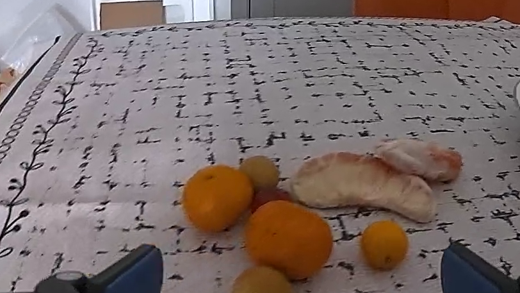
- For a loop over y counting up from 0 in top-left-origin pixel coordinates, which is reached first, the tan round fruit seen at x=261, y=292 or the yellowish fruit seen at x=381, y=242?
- The yellowish fruit.
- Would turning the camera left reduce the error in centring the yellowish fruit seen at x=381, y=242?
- No.
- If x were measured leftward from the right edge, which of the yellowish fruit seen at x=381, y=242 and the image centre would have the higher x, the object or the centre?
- The centre.
